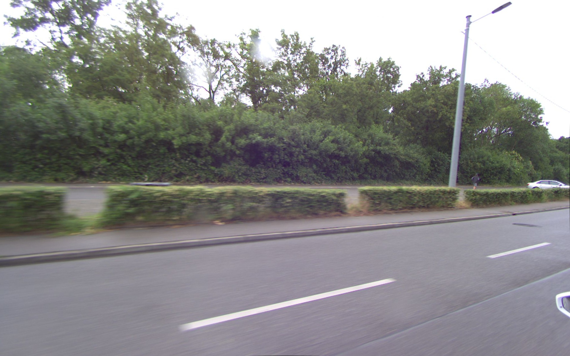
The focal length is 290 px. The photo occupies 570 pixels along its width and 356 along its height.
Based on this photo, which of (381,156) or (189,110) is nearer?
(189,110)

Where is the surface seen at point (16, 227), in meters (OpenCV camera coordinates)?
(-5.39, 0.91, 5.83)

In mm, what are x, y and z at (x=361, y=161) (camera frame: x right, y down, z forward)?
(8636, -2067, 33831)

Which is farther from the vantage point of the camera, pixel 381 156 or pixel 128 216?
pixel 381 156

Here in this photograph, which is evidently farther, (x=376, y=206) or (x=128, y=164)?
(x=128, y=164)

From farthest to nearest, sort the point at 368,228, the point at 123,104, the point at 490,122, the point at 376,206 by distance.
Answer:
the point at 490,122, the point at 123,104, the point at 376,206, the point at 368,228

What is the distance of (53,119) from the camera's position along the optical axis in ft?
61.1

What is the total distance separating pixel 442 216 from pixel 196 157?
18.7 m

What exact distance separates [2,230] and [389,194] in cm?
1120

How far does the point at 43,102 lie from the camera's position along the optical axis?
2258 centimetres

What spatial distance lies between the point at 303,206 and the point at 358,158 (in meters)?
25.6

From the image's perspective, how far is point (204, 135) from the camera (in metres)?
22.7

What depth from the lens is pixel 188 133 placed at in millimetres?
22577

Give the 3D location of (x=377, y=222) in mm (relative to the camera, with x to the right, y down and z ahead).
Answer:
(2740, 1246, 8868)

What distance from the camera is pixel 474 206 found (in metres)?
14.2

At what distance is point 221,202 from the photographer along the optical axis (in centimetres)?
804

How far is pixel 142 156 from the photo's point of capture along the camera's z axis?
22222mm

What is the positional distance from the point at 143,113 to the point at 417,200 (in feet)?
61.5

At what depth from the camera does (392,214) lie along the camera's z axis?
10.5 metres

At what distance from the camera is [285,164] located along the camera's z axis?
93.1 feet

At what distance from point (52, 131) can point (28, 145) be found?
211cm

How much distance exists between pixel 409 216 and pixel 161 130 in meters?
18.6

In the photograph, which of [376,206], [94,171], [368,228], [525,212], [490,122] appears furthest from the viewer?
[490,122]
